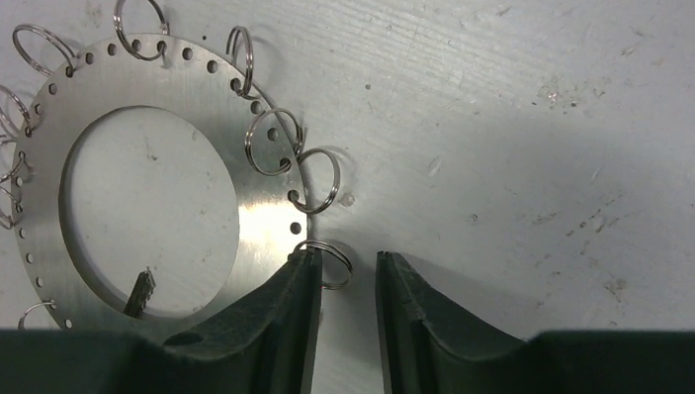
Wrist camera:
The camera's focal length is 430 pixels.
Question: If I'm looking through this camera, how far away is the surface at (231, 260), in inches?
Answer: Approximately 6.7 inches

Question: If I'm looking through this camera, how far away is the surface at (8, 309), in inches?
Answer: Approximately 8.2 inches

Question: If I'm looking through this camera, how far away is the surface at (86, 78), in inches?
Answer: Approximately 6.9 inches

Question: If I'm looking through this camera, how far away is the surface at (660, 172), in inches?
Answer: Approximately 4.9 inches

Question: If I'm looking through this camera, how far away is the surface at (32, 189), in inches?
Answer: Approximately 7.6 inches

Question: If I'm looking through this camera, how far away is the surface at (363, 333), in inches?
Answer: Approximately 6.2 inches

